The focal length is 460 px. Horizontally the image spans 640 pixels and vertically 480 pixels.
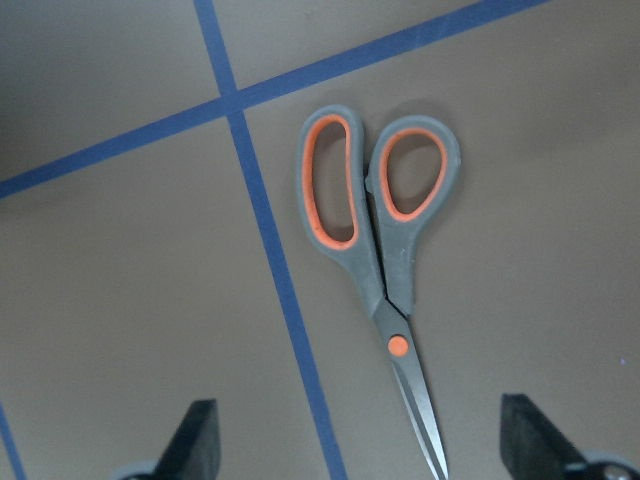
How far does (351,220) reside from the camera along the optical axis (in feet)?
0.768

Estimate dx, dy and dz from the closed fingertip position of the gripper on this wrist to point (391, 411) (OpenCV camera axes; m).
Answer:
(0.024, 0.031, 0.082)

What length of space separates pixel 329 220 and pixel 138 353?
147 millimetres

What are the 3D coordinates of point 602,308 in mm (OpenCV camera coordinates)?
(126, 30, 208)

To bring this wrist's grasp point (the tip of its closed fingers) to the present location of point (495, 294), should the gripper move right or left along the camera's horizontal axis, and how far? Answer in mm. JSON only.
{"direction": "right", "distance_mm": 70}

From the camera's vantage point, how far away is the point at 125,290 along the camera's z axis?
0.278m

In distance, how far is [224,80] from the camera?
24.1 cm

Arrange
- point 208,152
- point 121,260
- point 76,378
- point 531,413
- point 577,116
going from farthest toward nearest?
point 76,378, point 121,260, point 208,152, point 577,116, point 531,413

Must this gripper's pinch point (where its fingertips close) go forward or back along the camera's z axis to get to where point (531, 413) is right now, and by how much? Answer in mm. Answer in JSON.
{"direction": "back", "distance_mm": 29}

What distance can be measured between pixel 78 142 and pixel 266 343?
0.529 ft

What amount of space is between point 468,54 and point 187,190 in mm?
158

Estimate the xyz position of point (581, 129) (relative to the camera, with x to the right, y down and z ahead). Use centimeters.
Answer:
(11.2, -4.8, 20.0)

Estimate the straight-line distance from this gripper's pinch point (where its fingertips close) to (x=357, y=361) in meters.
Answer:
0.084

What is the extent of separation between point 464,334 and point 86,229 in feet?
0.736

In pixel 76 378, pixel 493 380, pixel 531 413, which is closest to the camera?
pixel 531 413

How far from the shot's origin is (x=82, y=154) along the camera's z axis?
0.273 metres

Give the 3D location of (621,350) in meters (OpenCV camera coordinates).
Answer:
(0.135, 0.049, 0.208)

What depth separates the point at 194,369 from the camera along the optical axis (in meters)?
0.273

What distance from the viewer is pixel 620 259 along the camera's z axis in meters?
0.203

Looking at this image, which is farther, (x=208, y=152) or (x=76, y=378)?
(x=76, y=378)

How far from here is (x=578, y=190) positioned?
20.4 cm

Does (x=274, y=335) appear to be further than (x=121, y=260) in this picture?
No

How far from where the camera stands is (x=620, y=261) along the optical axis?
7.99 inches

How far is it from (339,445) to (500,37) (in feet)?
0.717

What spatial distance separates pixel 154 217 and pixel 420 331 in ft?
0.523

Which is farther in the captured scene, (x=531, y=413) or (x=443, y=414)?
(x=443, y=414)

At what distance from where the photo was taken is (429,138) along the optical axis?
21.8cm
